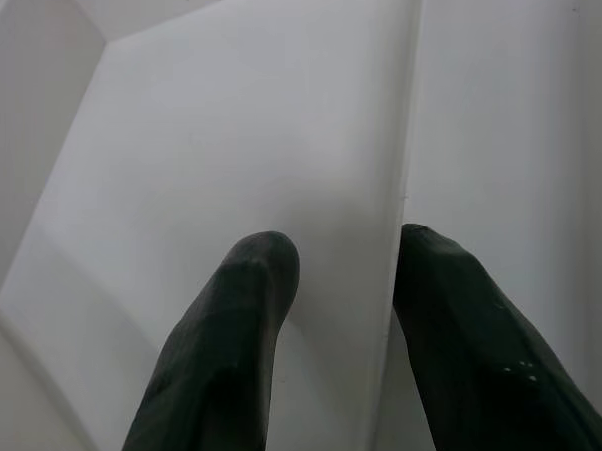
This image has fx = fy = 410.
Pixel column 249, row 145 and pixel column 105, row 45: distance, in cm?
15.8 cm.
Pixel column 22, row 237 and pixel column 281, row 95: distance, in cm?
15.3 cm.
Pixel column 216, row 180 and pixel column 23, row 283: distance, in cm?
10.9 cm.
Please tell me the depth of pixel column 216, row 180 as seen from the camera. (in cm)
15.4 cm.
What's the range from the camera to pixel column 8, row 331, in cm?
16.9 cm.
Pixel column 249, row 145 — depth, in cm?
15.5 cm.
